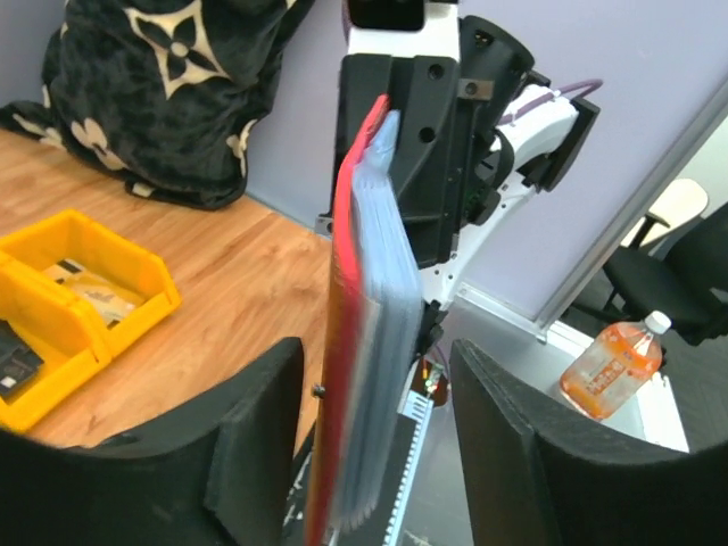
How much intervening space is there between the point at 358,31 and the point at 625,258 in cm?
248.9

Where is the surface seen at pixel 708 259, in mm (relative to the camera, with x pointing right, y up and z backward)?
(1651, 63, -2296)

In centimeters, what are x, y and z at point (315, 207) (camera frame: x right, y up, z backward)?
(-9.6, 13.0, -98.8)

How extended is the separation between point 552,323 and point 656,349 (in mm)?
229

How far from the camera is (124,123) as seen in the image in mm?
730

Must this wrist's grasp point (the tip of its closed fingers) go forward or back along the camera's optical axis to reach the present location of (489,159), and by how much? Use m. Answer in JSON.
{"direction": "forward", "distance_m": 0.237}

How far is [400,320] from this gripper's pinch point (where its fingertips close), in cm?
4.3

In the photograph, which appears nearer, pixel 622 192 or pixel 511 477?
pixel 511 477

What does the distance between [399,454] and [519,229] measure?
1.530 feet

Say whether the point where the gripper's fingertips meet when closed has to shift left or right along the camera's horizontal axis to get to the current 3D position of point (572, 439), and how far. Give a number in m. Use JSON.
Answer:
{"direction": "right", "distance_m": 0.027}

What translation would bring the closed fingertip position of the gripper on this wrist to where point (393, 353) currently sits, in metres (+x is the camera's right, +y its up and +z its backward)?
(0.004, 0.002, 0.038)

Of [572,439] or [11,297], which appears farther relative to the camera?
[11,297]

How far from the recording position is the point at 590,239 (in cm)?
84.6

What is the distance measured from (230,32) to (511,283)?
25.26 inches

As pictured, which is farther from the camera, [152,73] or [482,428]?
[152,73]

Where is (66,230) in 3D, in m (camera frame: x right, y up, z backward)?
(-0.378, 0.054, -0.629)

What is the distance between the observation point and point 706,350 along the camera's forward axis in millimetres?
2935

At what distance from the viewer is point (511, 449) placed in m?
0.071

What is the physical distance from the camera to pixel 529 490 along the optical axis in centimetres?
6.3

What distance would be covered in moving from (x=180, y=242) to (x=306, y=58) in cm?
37.9

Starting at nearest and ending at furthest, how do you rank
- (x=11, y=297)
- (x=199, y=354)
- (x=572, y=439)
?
(x=572, y=439) < (x=11, y=297) < (x=199, y=354)

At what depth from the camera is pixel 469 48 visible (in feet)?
0.995

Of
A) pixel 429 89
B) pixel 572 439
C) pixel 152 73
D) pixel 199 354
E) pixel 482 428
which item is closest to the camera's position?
pixel 572 439

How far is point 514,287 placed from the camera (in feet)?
3.094

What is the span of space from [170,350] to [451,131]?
50.3 cm

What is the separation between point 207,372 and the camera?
2.007 feet

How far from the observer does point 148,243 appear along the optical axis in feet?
2.442
